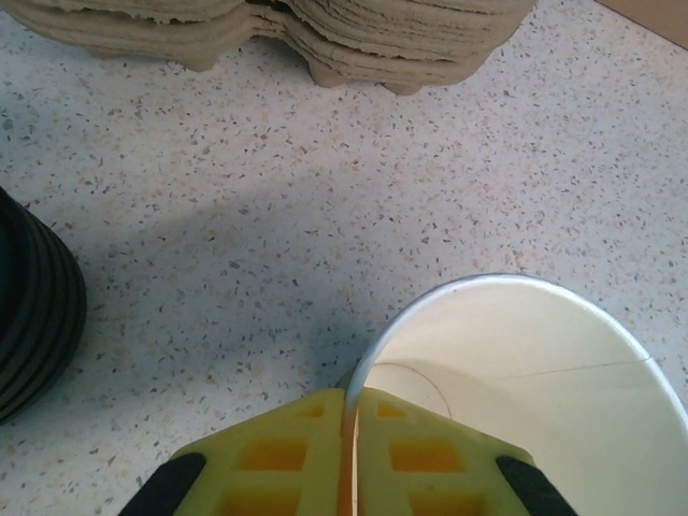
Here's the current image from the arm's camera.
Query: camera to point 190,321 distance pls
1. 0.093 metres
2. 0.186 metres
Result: 2. 0.186 metres
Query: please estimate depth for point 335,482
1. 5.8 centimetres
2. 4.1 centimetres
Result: 1. 5.8 centimetres
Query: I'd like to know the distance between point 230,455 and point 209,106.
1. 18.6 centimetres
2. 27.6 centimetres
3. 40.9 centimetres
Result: 1. 18.6 centimetres
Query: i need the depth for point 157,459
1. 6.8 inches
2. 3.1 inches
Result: 1. 6.8 inches
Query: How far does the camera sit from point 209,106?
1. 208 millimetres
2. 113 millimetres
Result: 1. 208 millimetres
